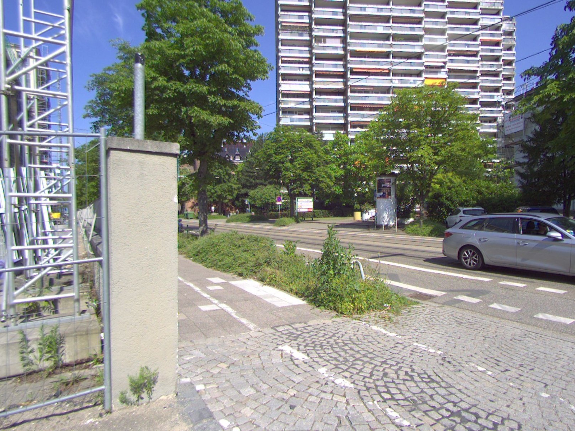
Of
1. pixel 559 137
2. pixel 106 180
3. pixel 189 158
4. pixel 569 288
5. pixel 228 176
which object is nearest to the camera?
pixel 106 180

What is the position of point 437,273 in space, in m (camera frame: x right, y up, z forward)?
(3.65, -1.37, 8.48)

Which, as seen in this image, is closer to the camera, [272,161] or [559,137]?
[559,137]

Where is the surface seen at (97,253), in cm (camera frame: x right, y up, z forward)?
(-136, -26, 259)

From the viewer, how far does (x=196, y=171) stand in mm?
14546

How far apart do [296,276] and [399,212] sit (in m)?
27.6

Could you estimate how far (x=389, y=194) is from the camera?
2704 centimetres

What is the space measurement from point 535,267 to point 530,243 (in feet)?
1.70

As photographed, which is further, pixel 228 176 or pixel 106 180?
pixel 228 176

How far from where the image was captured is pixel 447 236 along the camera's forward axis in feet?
31.3

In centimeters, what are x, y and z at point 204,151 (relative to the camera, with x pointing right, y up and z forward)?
(-330, 246, 1421)

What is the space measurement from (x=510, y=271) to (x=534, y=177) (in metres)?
16.9

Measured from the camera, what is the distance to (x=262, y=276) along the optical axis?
794 centimetres

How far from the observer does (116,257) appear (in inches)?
103

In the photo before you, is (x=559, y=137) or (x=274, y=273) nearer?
(x=274, y=273)

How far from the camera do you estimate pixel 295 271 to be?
310 inches

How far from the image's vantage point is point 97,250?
2.56 m

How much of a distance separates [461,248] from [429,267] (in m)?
0.99

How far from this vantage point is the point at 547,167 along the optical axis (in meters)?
20.2

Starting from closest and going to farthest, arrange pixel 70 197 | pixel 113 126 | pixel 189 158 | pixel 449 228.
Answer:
pixel 70 197, pixel 449 228, pixel 189 158, pixel 113 126

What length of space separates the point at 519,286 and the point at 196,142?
483 inches

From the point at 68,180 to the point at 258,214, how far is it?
45817 mm

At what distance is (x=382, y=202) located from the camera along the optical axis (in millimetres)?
27099
